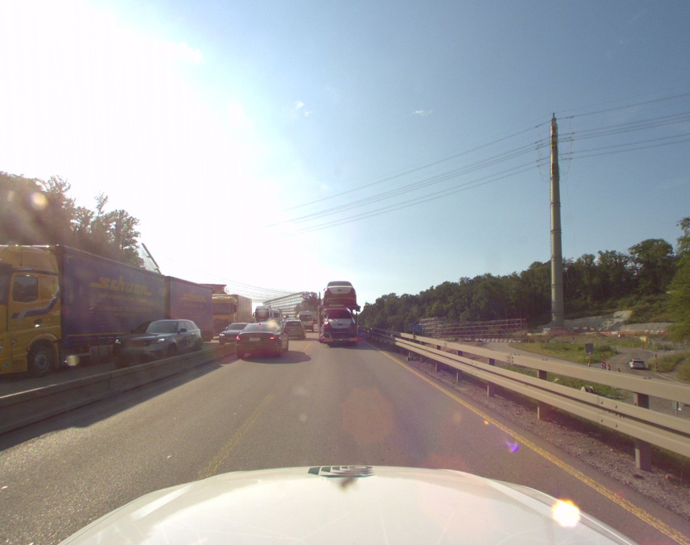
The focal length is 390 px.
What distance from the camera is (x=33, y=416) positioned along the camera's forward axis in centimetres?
564

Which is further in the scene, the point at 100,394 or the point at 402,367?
the point at 402,367

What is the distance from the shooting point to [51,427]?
5.49 meters

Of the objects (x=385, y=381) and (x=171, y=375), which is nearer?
(x=385, y=381)

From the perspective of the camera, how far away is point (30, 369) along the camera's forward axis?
34.8 ft

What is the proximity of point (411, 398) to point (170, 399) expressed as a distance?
4784 millimetres

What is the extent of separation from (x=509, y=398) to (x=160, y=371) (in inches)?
345

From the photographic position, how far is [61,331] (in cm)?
1204

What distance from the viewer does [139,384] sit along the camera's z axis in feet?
29.4

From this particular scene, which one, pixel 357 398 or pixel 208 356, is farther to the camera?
pixel 208 356

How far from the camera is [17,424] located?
537 centimetres

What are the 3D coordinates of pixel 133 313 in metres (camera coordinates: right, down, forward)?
(-9.18, 1.74, 16.64)

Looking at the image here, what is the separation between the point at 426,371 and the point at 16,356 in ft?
37.6

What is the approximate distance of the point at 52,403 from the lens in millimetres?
6192

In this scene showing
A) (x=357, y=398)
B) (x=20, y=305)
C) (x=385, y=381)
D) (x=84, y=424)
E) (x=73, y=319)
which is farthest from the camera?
(x=73, y=319)

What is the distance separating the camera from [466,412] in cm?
627

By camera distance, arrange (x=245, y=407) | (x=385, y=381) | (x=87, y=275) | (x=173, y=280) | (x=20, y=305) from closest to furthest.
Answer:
(x=245, y=407)
(x=385, y=381)
(x=20, y=305)
(x=87, y=275)
(x=173, y=280)

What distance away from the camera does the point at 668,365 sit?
195ft

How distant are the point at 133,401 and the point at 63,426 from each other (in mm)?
1801

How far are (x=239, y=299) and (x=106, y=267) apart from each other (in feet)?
71.8

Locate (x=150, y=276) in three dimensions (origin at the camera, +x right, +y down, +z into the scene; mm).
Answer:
(-9302, 233, 18483)

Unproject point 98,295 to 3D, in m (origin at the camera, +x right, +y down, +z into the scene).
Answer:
(-9.07, 0.85, 14.15)

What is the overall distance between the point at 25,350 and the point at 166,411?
23.3 ft
